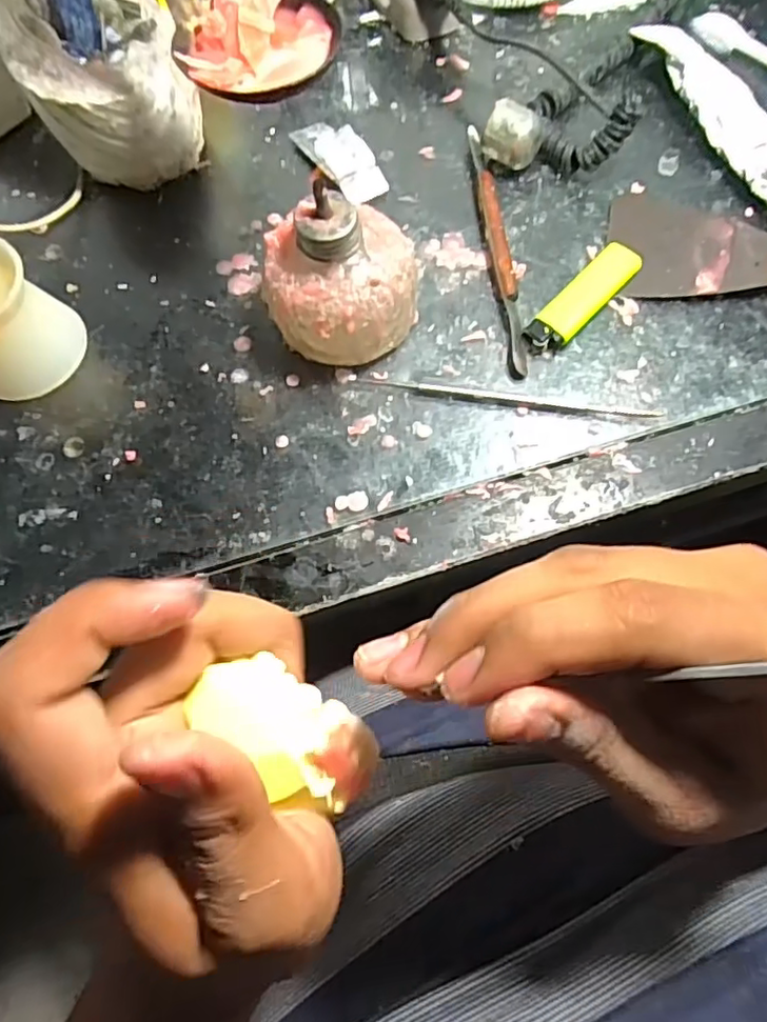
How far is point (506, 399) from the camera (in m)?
0.32
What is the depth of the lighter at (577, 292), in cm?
33.8
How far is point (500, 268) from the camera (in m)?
0.35
